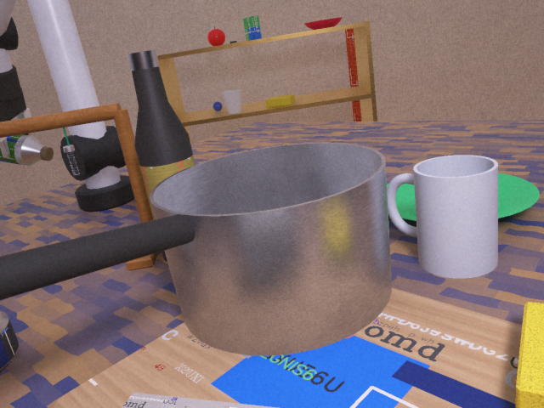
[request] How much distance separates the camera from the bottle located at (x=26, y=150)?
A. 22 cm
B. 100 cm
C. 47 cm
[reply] B
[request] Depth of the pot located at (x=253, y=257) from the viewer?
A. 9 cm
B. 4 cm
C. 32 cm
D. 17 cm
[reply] C
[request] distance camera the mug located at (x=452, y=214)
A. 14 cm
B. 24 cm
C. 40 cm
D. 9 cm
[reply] C
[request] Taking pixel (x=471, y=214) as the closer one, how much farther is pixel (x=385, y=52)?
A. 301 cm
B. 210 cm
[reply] B
